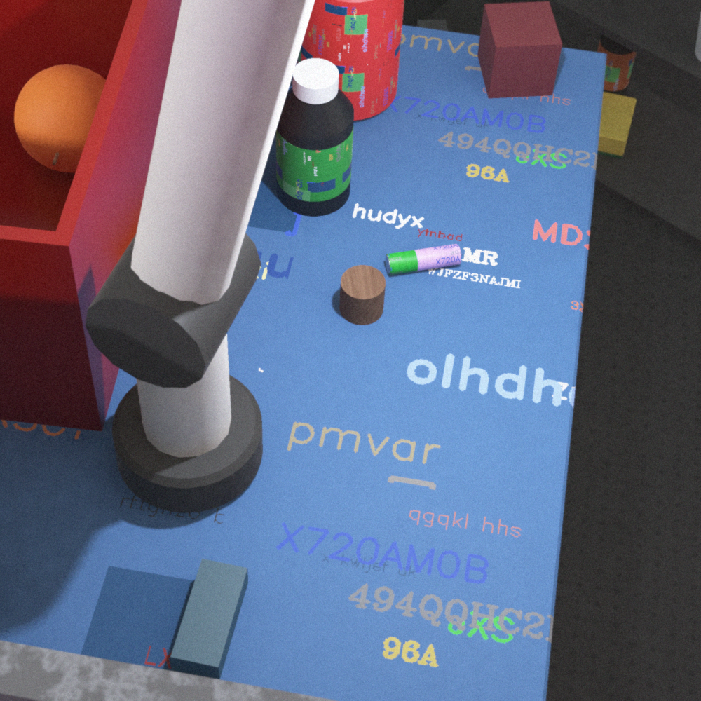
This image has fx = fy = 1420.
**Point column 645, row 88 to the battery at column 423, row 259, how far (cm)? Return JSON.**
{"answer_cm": 151.0}

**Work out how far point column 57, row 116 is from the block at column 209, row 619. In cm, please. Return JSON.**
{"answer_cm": 36.9}

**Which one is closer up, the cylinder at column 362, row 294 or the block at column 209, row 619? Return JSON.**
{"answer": "block"}

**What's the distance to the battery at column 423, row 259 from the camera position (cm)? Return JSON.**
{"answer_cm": 95.5}

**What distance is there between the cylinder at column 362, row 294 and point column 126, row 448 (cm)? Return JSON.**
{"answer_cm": 18.9}

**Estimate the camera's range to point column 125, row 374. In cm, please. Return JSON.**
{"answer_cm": 90.2}

